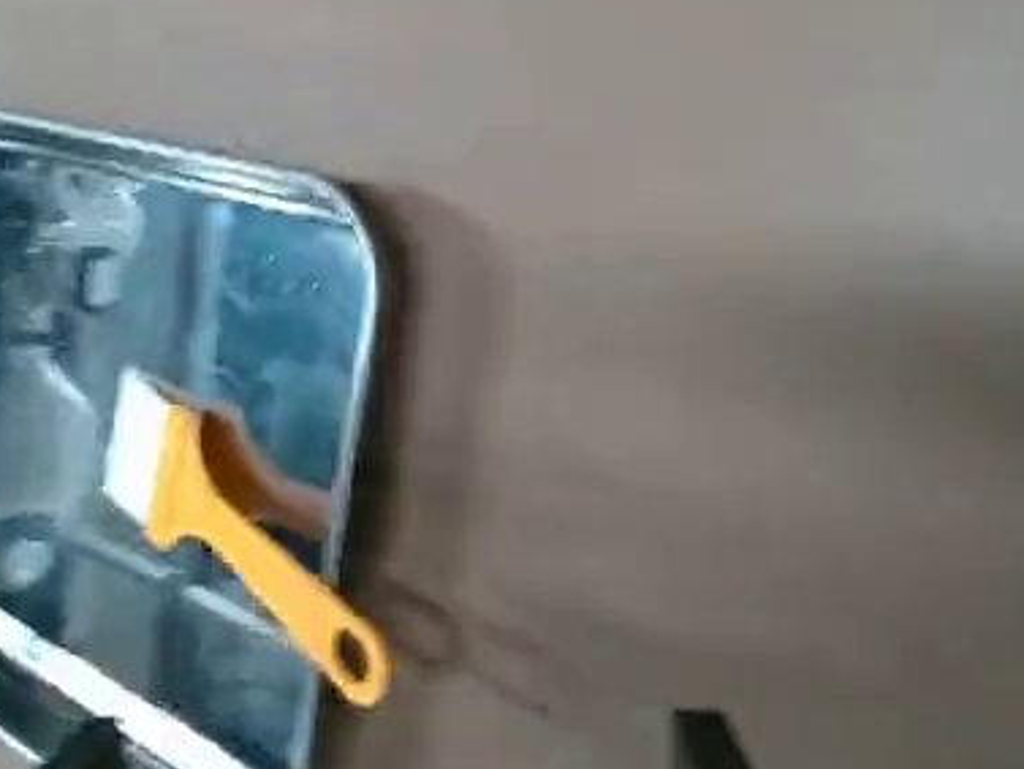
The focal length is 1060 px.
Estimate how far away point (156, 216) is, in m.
0.325
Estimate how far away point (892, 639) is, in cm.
21.3
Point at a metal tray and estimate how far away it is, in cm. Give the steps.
Location: (12, 259)
Opposite edges: (22, 747), (117, 138)
Span in the image = √((117 - 22)² + (747 - 138)²) = 616 px
Physical span ≈ 20.6 cm
Distance from the camera = focal length × physical span / span in the image = 1060 × 20.6 / 616 = 35.4 cm
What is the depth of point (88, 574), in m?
0.358
